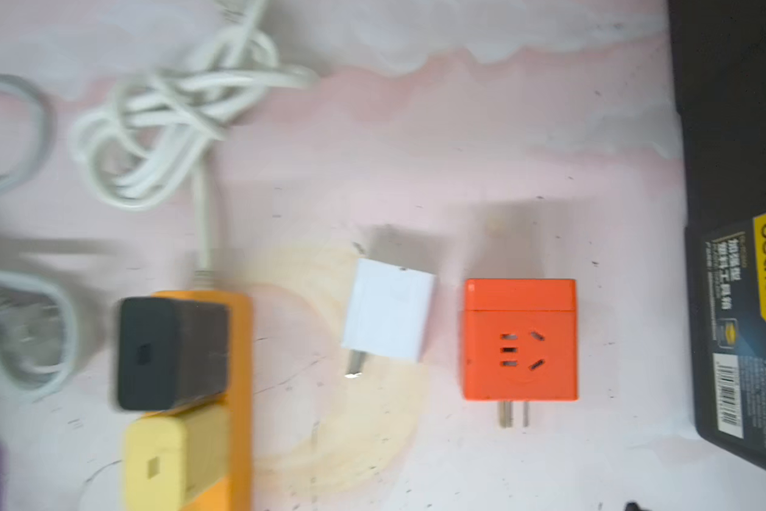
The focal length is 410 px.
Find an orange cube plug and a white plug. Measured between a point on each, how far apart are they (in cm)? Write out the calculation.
Orange cube plug: pixel (521, 339), depth ≈ 21.2 cm
White plug: pixel (387, 321), depth ≈ 24.3 cm
Offset across the image ≈ 7.4 cm
Depth offset = 24.3 - 21.2 = 3.1 cm
Total distance = √(offset across the image² + depth offset²) = √(7.4² + 3.1²) = 8.0 cm
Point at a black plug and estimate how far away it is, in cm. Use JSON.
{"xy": [169, 352], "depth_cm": 18.7}
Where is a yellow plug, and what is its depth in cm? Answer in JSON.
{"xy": [177, 460], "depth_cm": 19.3}
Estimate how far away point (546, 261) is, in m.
0.275
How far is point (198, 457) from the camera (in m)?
0.206
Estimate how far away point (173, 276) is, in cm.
27.1
